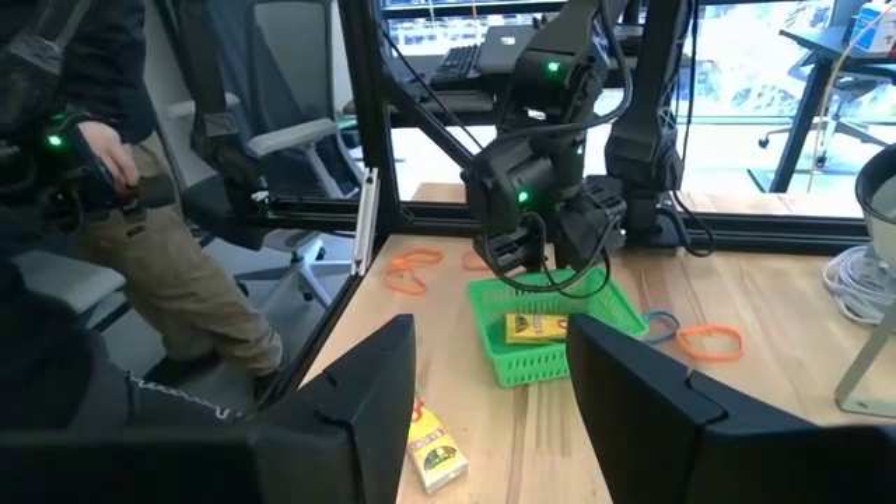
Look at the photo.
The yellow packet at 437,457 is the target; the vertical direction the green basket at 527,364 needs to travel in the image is down.
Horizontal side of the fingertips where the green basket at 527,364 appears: right
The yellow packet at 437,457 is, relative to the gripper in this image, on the left.
